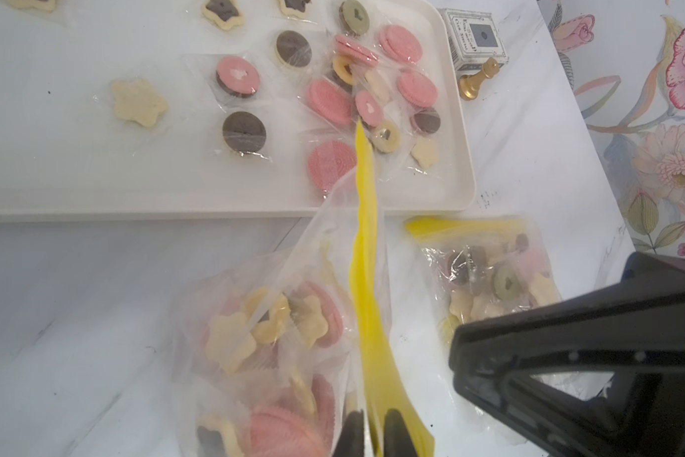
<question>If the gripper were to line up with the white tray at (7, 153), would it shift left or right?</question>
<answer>left</answer>
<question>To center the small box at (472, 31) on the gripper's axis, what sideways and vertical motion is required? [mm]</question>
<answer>right: 116 mm / up: 117 mm</answer>
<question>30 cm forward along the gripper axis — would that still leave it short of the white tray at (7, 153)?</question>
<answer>no</answer>
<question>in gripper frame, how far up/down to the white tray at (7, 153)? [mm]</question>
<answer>up: 44 mm</answer>
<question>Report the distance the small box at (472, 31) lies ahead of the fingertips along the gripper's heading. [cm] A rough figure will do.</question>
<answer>around 41 cm</answer>
